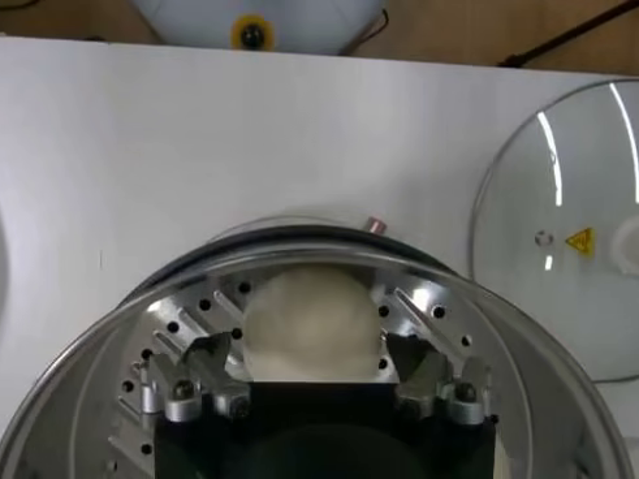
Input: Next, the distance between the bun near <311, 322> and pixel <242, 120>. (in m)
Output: Estimated: 0.220 m.
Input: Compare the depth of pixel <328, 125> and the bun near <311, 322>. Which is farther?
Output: Pixel <328, 125>.
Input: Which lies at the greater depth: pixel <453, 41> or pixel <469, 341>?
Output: I'd go with pixel <453, 41>.
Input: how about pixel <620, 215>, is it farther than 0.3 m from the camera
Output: yes
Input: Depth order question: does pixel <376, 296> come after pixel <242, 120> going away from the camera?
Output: no
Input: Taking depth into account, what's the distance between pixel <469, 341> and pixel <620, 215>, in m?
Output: My estimate is 0.274 m.
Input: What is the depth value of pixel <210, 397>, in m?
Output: Close to 0.152 m.
